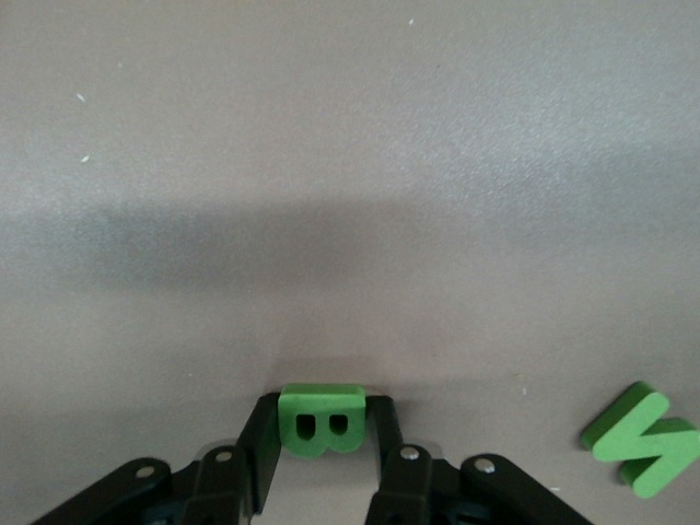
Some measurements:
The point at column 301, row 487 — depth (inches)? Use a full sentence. The distance from the camera to the point at column 301, row 487 is 6.4 inches.
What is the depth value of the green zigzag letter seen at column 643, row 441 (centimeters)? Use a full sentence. The estimated depth of the green zigzag letter seen at column 643, row 441 from the camera is 14.7 centimeters.
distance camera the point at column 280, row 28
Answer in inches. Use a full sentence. The point at column 280, row 28 lies at roughly 5.5 inches from the camera.
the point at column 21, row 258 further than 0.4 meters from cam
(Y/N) N
